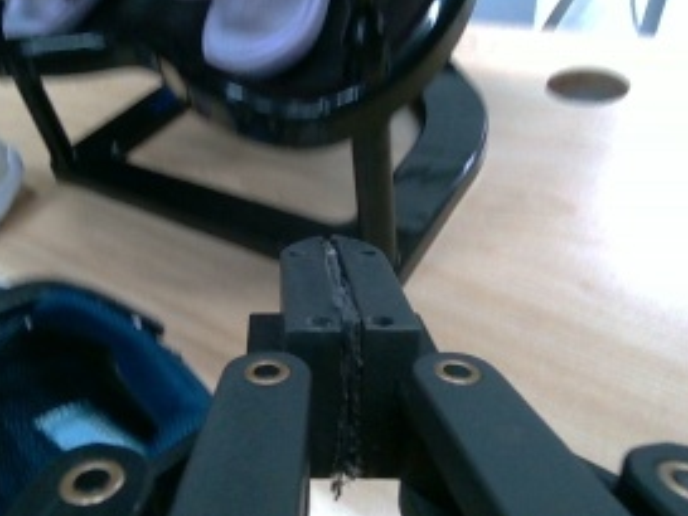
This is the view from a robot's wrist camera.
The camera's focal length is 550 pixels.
distance between point [180, 49] and point [233, 81] (meters) ... 0.04
range to point [533, 456] (meters) ... 0.06
further back: point [112, 333] or point [61, 26] ... point [61, 26]
point [439, 416] z distance from camera (meters) ... 0.07
point [439, 416] to point [61, 26] straight line (meters) ... 0.30
point [180, 49] depth (from camera) (meters) ... 0.23
point [233, 81] distance from viewpoint (meters) ... 0.21
